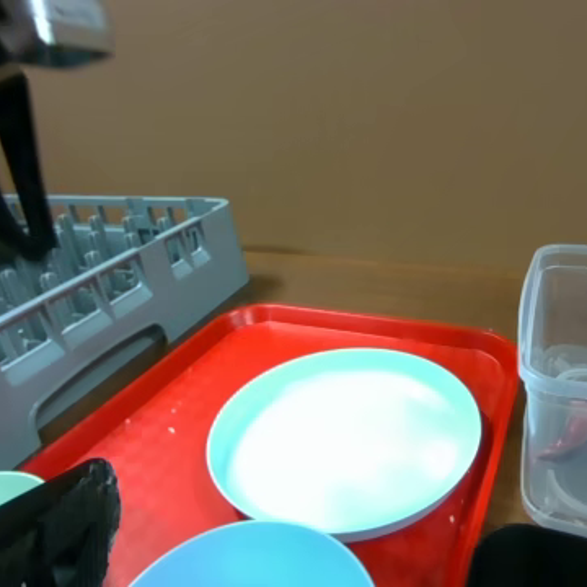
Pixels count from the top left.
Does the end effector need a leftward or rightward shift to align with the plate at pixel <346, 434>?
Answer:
Left.
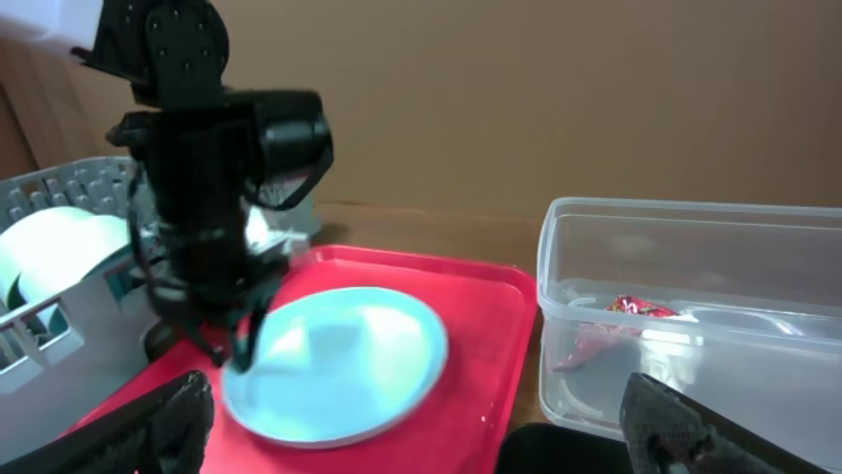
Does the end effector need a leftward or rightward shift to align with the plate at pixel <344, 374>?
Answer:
Left.
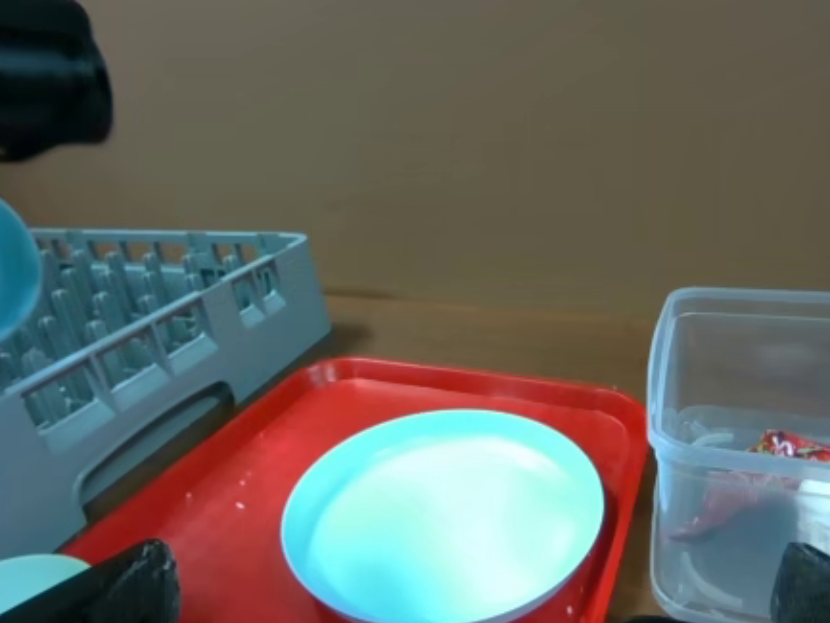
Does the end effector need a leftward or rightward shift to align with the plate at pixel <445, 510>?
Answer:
Left.
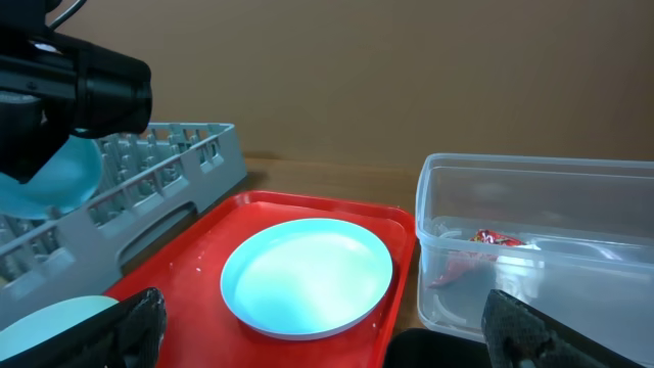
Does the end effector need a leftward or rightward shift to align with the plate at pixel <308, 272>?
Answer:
Left.
